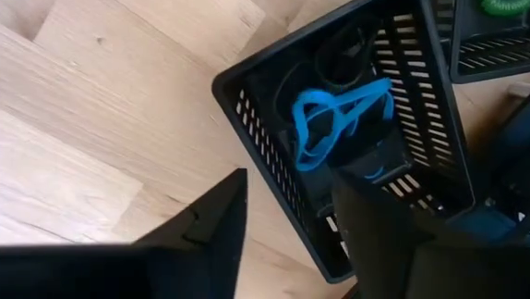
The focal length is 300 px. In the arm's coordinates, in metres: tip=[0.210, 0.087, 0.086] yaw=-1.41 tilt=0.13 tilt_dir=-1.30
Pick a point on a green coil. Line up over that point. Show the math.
Green coil: pixel (499, 6)
Where the gripper would land: (263, 112)
Error right in the image ≈ 0.157 m
Error up in the image ≈ 0.066 m
Image right, in the arm's axes = (cos(yaw), sin(yaw)) = (cos(-1.41), sin(-1.41)) = (0.160, -0.987)
Image up, in the arm's axes = (-sin(yaw), cos(yaw)) = (0.987, 0.160)
Move = error right × image right + error up × image up = 0.157 × (0.160, -0.987) + 0.066 × (0.987, 0.160) = (0.090, -0.144) m
Goal = tip + move = (0.210, 0.087) + (0.090, -0.144) = (0.300, -0.057) m
Distance to move = √(0.090² + (-0.144)²) = 0.170 m
Lined up before the move (within 0.02 m)? 0.170 ≥ 0.02, so no
